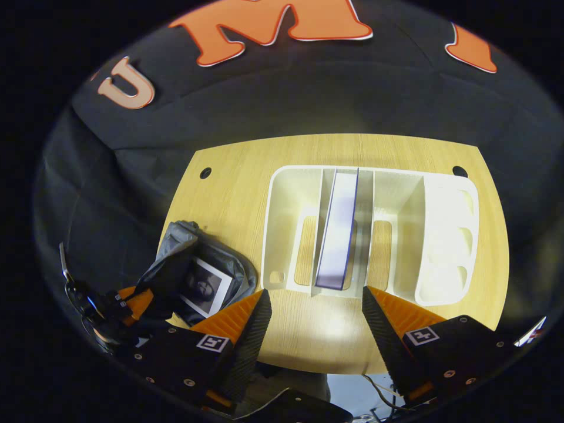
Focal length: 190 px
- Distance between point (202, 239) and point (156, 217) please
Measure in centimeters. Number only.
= 75.8
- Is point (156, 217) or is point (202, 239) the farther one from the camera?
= point (156, 217)
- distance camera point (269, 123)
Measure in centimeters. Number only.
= 55.1
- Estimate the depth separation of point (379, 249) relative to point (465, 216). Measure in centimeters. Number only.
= 18.2
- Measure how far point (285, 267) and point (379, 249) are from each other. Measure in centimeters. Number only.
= 21.5
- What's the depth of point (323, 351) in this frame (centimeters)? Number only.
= 31.4
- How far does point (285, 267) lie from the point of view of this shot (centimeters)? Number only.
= 39.9
